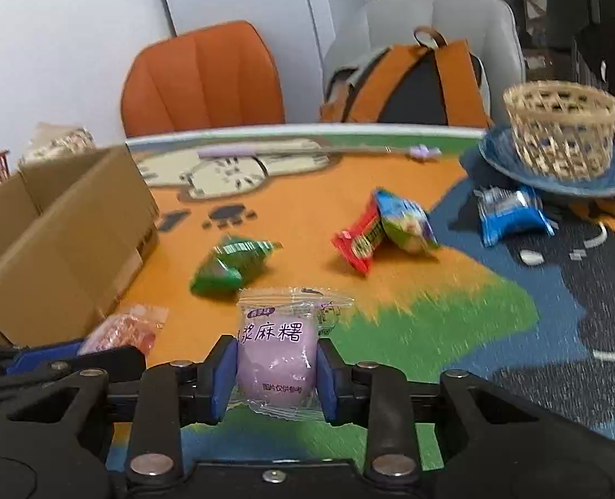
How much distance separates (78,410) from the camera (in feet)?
0.223

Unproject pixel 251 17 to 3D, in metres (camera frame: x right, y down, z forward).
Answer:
(-0.153, -0.677, 1.060)

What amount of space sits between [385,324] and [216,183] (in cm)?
28.9

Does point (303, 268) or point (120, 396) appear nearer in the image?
point (120, 396)

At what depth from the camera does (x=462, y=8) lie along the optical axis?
0.716m

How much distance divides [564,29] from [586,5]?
0.290 m

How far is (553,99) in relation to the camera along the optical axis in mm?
351

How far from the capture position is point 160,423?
0.224 feet

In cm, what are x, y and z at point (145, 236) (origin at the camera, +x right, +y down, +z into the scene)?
(-13.8, -1.1, 33.5)

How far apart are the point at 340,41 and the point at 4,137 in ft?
2.730

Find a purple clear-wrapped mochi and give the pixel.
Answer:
(277,360)

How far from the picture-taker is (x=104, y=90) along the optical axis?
1.008 metres

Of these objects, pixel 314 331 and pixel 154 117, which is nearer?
pixel 314 331

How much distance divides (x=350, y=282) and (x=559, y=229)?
0.177 metres

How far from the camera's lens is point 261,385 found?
12.5 centimetres

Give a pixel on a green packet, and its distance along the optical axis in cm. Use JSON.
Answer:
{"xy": [232, 261], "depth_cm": 27.9}

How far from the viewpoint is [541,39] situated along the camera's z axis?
7.504 feet

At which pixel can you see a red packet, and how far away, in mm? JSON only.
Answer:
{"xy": [354, 236], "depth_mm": 288}

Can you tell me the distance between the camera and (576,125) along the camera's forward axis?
264 millimetres

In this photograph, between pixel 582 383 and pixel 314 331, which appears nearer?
pixel 314 331
